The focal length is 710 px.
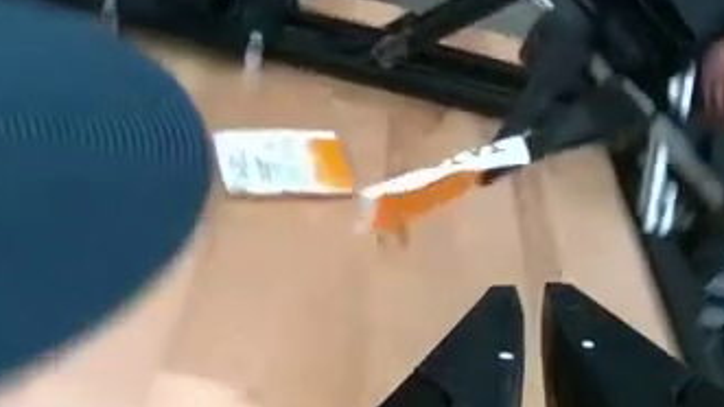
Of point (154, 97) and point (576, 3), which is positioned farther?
point (154, 97)

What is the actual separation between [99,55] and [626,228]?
394 millimetres

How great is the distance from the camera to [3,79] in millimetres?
469

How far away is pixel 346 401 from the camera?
1.101ft

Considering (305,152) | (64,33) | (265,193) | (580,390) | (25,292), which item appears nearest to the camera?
(580,390)

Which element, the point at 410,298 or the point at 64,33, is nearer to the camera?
the point at 410,298

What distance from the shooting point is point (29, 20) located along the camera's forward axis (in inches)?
20.95

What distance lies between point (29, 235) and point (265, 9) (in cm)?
27.7

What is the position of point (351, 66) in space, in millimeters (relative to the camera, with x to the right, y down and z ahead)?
(-7, -109, 569)

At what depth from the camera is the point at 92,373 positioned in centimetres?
32.1

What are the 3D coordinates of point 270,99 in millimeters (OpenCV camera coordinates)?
(-65, -76, 528)

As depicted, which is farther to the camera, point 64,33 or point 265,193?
point 64,33

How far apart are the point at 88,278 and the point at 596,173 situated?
1.228 ft

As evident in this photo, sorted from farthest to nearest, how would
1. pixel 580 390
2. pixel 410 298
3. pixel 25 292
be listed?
pixel 410 298 > pixel 25 292 > pixel 580 390

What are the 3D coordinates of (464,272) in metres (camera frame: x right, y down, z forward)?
(0.063, 0.041, 0.423)

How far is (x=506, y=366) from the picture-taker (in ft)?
0.25

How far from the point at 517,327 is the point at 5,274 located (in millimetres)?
322

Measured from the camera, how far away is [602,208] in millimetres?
510

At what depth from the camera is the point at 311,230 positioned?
425mm

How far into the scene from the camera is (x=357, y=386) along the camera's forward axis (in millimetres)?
344

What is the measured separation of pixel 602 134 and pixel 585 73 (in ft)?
0.10

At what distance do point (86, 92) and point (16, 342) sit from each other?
20.4cm

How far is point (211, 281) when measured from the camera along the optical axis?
1.240ft
